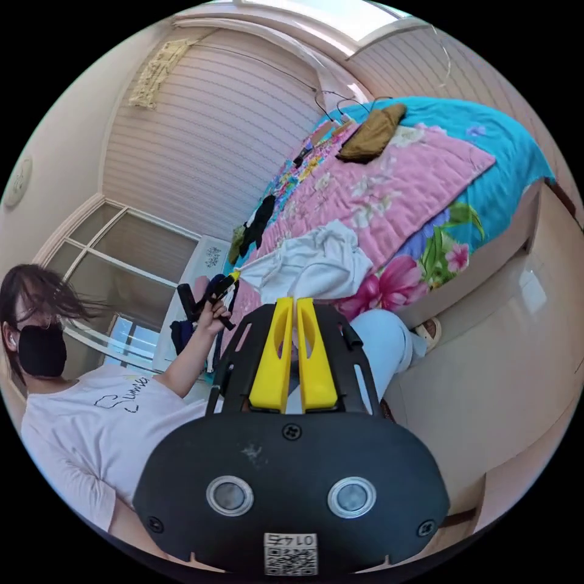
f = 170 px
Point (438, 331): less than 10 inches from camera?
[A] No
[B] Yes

[A] No

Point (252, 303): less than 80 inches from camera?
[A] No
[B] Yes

[B] Yes

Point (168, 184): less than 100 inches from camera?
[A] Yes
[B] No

[A] Yes

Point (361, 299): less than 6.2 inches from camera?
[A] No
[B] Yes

[A] No

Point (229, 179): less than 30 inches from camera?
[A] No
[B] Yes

[A] No

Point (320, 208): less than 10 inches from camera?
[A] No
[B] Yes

[A] No

